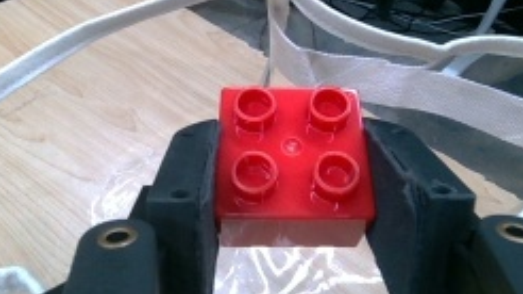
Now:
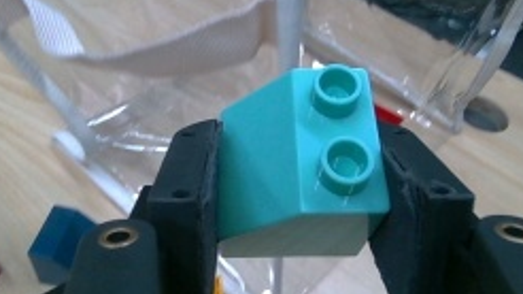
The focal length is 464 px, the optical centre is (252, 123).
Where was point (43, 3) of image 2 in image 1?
out of view
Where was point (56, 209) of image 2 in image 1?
out of view
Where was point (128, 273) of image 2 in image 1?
on the gripper
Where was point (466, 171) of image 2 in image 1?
out of view
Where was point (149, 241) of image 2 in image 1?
on the gripper
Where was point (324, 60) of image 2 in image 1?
hidden
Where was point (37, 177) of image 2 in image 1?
out of view
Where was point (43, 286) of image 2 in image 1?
out of view
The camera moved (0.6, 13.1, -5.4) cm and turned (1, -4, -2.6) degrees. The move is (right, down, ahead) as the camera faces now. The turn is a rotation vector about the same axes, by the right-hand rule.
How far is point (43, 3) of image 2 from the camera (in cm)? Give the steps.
Same point in image 1: out of view, so can't triangulate
Depth ≈ 22.9 cm
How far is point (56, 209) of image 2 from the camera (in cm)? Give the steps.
Same point in image 1: out of view, so can't triangulate
Depth ≈ 25.0 cm
